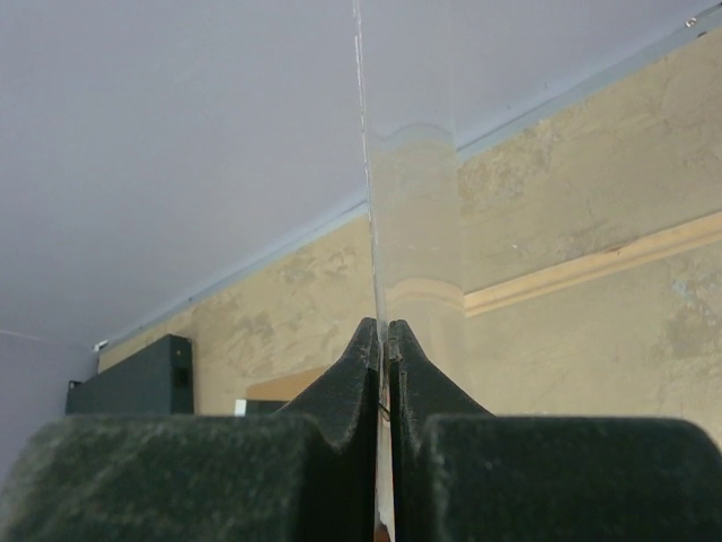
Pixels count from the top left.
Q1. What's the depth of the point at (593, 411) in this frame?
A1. The point at (593, 411) has a depth from the camera of 0.450 meters.

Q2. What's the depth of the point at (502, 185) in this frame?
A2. The point at (502, 185) has a depth from the camera of 0.589 meters.

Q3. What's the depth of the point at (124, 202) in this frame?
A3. The point at (124, 202) has a depth from the camera of 0.658 meters.

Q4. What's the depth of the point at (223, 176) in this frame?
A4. The point at (223, 176) has a depth from the camera of 0.641 meters.

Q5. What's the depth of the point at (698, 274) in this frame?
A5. The point at (698, 274) has a depth from the camera of 0.437 meters.

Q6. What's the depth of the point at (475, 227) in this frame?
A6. The point at (475, 227) has a depth from the camera of 0.590 meters.

